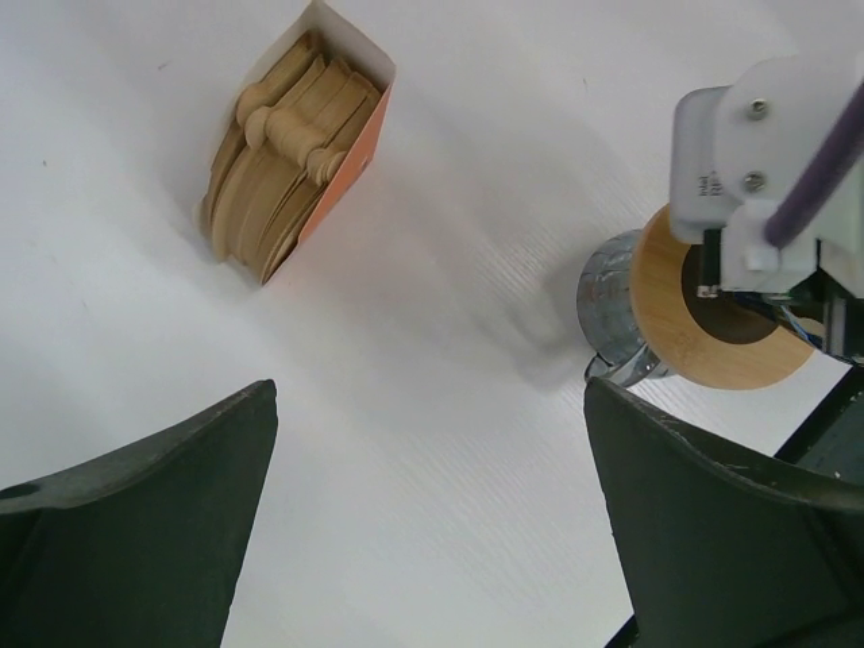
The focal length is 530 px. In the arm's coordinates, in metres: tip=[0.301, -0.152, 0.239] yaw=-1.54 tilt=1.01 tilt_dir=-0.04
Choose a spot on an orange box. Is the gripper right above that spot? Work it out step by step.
Orange box: pixel (290, 141)
Where the gripper would land: (400, 393)
Offset right in the image ≈ -0.061 m
Offset up in the image ≈ 0.129 m
Image right, in the arm's axes = (cos(yaw), sin(yaw)) = (cos(-1.54), sin(-1.54)) = (0.031, -1.000)
Image up, in the arm's axes = (-sin(yaw), cos(yaw)) = (1.000, 0.031)
Move = offset right × image right + offset up × image up = -0.061 × (0.031, -1.000) + 0.129 × (1.000, 0.031) = (0.127, 0.065) m
Target = tip + move = (0.301, -0.152) + (0.127, 0.065) = (0.428, -0.087) m
Length of the move = √(0.127² + 0.065²) = 0.143 m
Lined up (within 0.02 m)? 0.143 ≥ 0.02, so no
